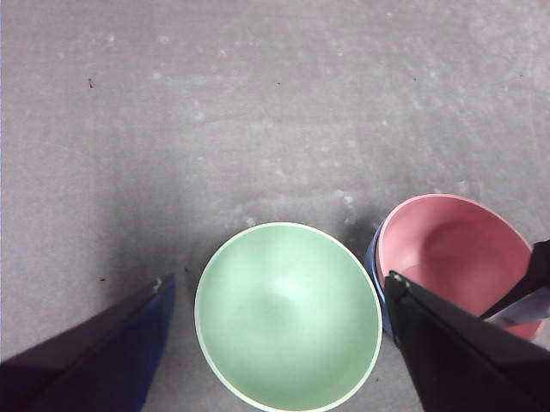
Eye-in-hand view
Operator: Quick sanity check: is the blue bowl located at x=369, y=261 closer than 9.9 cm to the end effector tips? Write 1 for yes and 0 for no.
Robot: 0
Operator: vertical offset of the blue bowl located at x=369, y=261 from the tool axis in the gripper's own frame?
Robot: Move the gripper 4.0 in down.
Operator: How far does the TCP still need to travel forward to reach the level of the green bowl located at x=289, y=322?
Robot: 7.6 in or so.
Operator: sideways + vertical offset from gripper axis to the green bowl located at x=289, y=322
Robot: Shift 0.3 in right and 6.3 in down.
